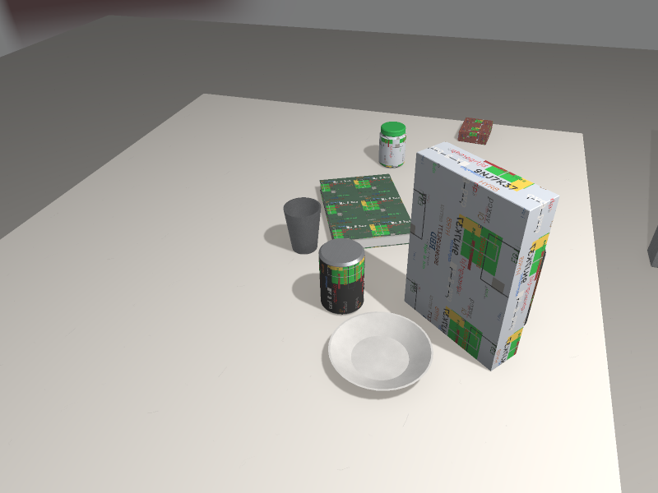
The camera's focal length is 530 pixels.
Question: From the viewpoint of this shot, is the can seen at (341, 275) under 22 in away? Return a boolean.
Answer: False

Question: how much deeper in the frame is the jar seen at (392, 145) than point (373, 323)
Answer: Around 15.5 in

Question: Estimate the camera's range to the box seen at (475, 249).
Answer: Around 27.8 in

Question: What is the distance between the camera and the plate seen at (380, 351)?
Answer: Around 31.8 in

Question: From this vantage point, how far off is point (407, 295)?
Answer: Around 34.9 in

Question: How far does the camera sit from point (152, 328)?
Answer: Around 34.1 in

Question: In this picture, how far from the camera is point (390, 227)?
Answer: Around 40.8 in

